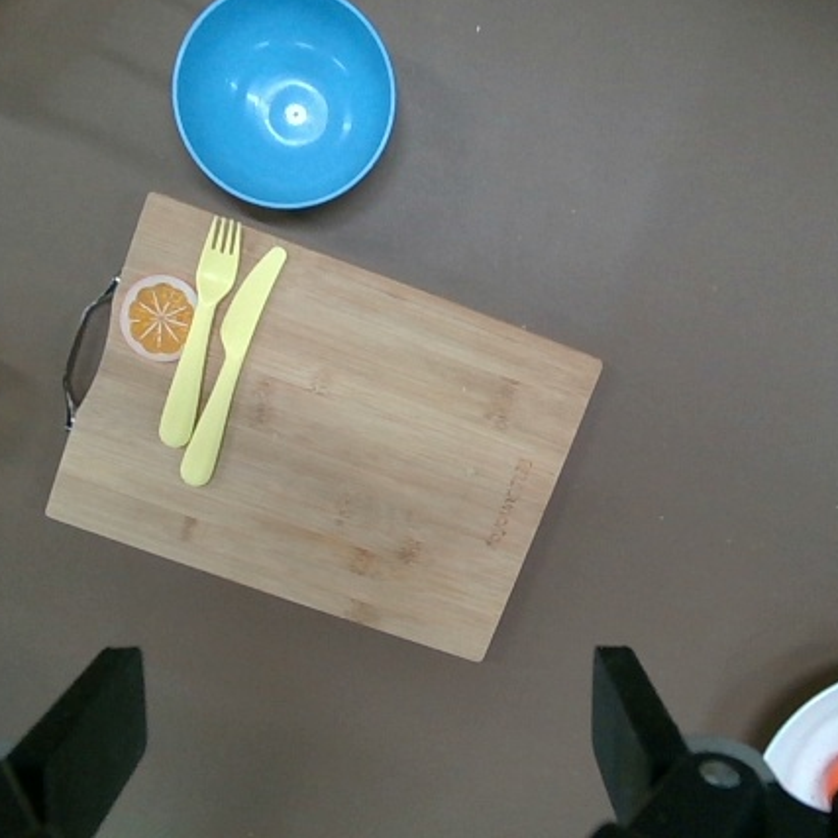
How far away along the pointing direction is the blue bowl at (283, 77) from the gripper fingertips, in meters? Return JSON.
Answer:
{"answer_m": 0.355}
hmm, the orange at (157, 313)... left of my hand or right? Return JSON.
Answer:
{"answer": "left"}
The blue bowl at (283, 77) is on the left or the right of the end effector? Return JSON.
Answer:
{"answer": "left"}
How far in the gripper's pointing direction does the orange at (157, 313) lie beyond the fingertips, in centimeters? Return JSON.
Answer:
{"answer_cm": 35.6}
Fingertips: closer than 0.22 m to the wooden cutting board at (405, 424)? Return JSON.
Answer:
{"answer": false}
